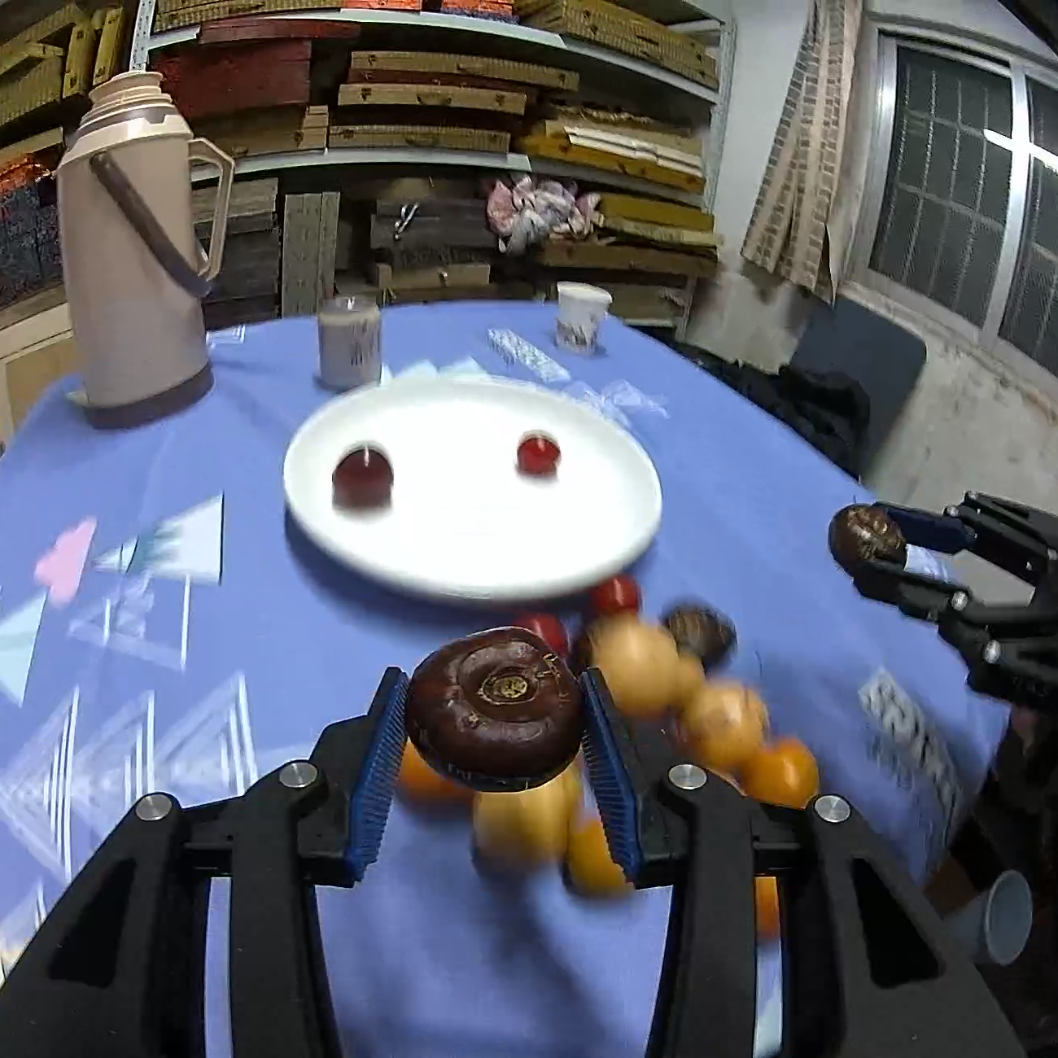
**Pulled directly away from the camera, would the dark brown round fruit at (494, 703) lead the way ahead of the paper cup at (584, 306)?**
no

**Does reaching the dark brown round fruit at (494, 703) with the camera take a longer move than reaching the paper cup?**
no

